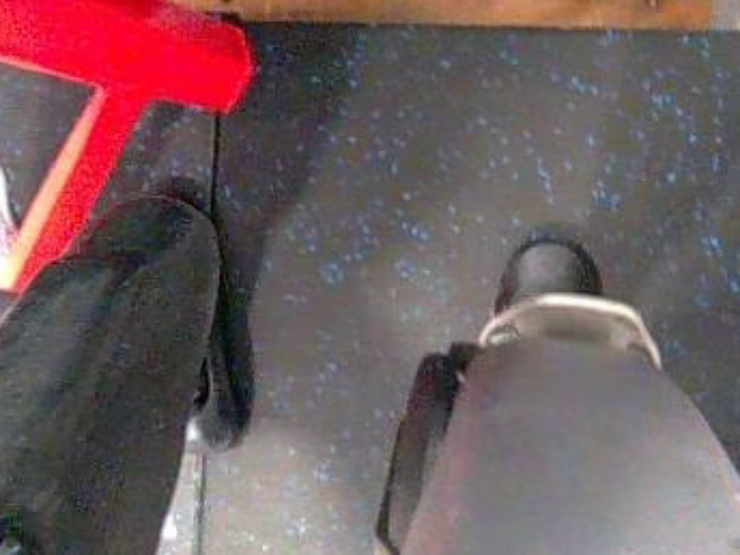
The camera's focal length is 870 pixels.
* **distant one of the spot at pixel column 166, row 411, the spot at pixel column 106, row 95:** the spot at pixel column 106, row 95
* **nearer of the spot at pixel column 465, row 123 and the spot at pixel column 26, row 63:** the spot at pixel column 26, row 63
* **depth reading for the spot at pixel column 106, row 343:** 69 mm
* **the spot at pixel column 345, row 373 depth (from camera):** 656 mm
